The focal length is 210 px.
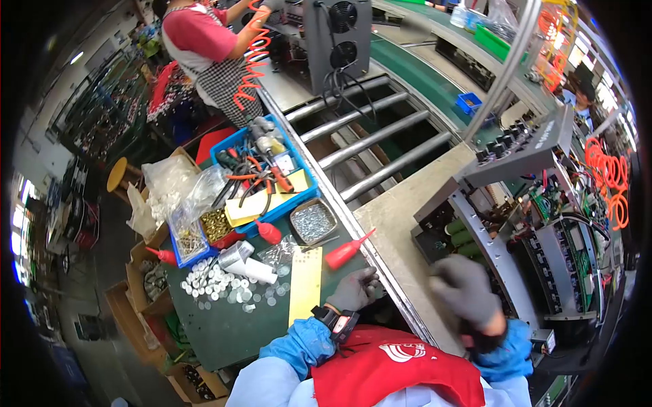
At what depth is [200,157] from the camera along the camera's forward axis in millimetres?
1093

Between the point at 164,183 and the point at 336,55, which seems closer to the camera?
the point at 164,183

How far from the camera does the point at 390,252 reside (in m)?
0.597

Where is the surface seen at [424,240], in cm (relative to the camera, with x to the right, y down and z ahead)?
(28.9, 12.2, 57.0)

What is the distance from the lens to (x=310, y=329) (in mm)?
345

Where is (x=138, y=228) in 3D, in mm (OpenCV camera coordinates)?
(-641, 100, 484)

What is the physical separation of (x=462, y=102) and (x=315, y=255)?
0.976m

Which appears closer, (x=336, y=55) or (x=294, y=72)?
(x=336, y=55)

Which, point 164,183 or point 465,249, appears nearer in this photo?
point 465,249

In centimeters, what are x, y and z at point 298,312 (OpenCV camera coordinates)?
(-8.2, 31.9, 52.1)

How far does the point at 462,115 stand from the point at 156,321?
1.898 metres

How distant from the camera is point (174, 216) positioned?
1.790ft

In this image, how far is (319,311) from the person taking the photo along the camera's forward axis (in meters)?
0.392

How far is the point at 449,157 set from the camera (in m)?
0.717

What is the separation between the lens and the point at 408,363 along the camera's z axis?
199mm

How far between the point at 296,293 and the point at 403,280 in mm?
314

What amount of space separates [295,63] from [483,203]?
3.452ft

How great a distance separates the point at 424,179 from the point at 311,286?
520mm

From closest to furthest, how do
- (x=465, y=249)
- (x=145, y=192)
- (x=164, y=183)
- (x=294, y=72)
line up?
(x=465, y=249)
(x=164, y=183)
(x=145, y=192)
(x=294, y=72)

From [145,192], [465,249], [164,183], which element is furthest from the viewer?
[145,192]

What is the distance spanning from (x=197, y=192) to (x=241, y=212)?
0.178 metres

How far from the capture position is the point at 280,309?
528mm

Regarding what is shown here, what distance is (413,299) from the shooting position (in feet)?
1.756
